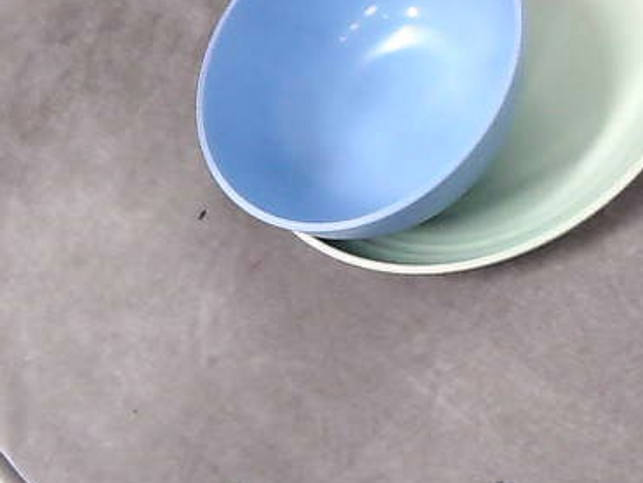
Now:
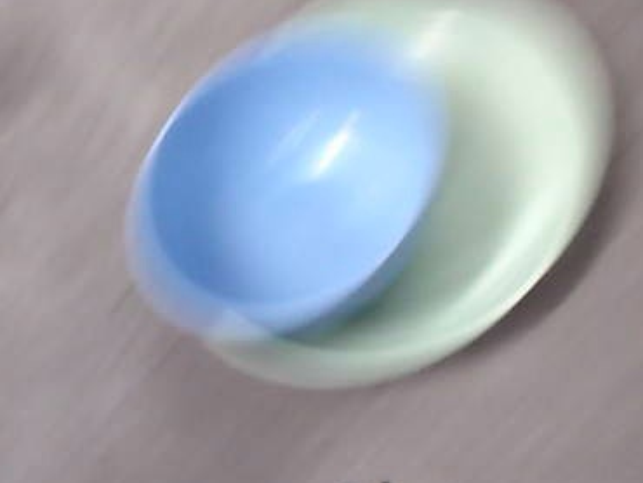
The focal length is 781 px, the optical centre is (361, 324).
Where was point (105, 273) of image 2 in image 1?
[180, 190]
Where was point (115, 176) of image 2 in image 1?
[180, 84]
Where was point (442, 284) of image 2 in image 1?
[543, 169]
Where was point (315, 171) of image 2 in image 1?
[391, 54]
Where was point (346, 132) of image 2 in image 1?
[424, 5]
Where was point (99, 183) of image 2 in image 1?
[165, 93]
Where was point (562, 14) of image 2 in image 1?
out of view
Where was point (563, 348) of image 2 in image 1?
out of view
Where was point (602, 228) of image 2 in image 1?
out of view
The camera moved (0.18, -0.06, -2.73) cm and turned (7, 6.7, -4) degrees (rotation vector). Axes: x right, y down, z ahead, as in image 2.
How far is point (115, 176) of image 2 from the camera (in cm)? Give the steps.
Same point in image 1: (180, 84)
Lens distortion: small
Corrected for the turn = (180, 84) rotated by (-7, -6.7, 4) degrees = (102, 164)
Parallax in x = 102 − 115 = -13 px
Pixels from centre = 102 − 361 = -259 px
Depth = (focal length × move right − pixels from centre × move ahead) ÷ parallax = (781 × 0.18 − (-259) × (-2.73)) ÷ (-13) = (140.58 − 707.07) ÷ (-13) = -566.49 ÷ (-13) = 43.6 cm
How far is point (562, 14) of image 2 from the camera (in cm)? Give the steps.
Same point in image 1: out of view, so can't triangulate
Depth ≈ 40.3 cm
